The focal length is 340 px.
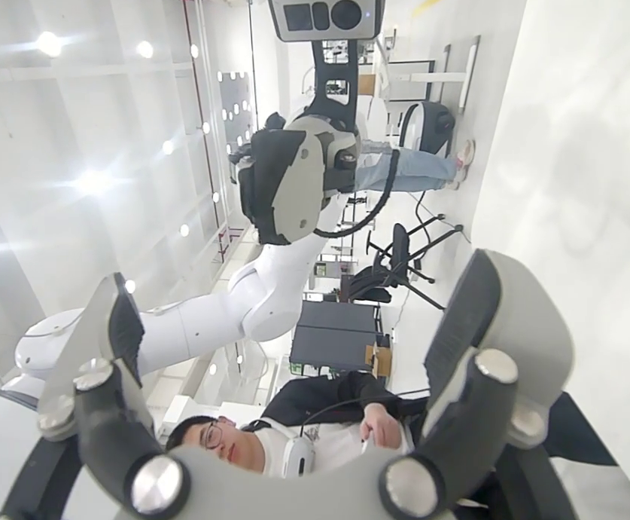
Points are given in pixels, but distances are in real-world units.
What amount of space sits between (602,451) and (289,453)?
713 mm

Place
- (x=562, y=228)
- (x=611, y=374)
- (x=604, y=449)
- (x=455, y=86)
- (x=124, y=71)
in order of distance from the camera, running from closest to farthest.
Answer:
(x=611, y=374) → (x=562, y=228) → (x=604, y=449) → (x=455, y=86) → (x=124, y=71)

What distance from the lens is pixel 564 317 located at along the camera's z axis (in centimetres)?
30.8

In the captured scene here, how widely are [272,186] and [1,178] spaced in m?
4.436

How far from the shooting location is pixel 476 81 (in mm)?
2351

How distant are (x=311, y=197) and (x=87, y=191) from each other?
4915 mm

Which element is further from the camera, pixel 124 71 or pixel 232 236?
pixel 232 236

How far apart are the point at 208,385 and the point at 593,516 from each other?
16.251 ft

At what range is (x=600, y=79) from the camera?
0.907 feet

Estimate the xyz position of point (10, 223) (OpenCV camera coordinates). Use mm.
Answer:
(-3209, -388, 3264)

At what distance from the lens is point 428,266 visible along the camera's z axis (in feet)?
10.960

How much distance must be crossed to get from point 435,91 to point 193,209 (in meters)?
4.565

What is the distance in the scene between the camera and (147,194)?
498.0 centimetres

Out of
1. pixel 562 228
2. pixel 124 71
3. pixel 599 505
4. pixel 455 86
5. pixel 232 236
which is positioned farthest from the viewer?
pixel 232 236

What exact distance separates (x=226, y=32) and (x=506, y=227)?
7.042m

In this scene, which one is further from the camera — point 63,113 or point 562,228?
point 63,113

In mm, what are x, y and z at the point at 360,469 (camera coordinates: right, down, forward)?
(8, 37, 62)

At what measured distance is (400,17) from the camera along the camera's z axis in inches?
179.31

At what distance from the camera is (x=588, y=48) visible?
0.290m

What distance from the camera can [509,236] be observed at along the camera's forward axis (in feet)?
1.319

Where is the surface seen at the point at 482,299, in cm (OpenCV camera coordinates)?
(4.1, 1.0, 8.7)

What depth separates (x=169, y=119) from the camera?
5.264m

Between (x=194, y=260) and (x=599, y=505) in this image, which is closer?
(x=599, y=505)
